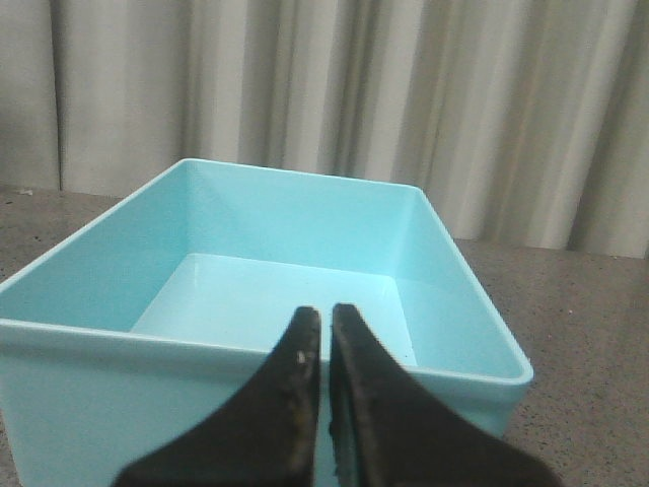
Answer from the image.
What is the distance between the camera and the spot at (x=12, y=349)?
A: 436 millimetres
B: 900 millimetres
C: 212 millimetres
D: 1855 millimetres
C
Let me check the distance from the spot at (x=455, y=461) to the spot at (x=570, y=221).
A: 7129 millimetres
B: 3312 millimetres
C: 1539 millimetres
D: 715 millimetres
D
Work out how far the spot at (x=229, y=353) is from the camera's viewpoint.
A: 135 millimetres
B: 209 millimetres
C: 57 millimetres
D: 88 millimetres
B
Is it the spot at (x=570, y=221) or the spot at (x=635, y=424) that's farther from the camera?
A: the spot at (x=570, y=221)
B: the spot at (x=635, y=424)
A
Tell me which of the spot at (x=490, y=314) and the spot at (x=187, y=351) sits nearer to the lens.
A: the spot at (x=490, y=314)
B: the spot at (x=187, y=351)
B
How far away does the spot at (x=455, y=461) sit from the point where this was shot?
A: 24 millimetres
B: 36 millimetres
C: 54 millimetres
C
